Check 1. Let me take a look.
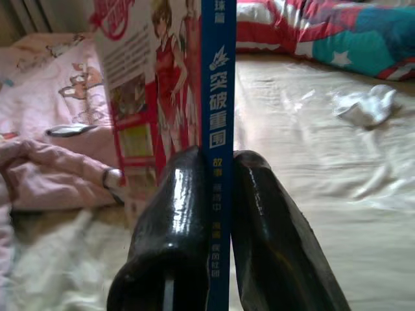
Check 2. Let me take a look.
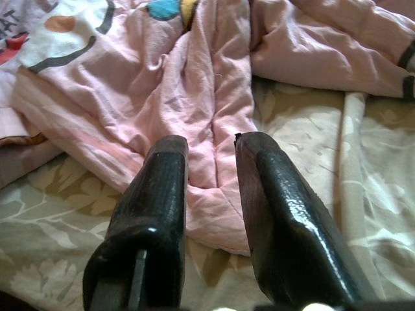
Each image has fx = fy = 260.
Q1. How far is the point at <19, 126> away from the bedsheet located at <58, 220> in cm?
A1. 10.0 centimeters

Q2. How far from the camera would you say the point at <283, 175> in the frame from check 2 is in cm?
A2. 6.5 centimeters

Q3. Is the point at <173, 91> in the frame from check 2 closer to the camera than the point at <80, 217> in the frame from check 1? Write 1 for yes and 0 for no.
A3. 1

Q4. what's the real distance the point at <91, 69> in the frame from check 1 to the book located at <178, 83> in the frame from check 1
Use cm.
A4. 96.7 centimeters

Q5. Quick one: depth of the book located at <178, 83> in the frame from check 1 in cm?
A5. 11.9 centimeters

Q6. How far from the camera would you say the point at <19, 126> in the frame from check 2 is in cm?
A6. 25.2 centimeters

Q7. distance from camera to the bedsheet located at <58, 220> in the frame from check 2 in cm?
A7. 25.0 centimeters

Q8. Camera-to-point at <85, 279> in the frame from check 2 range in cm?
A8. 6.3 centimeters

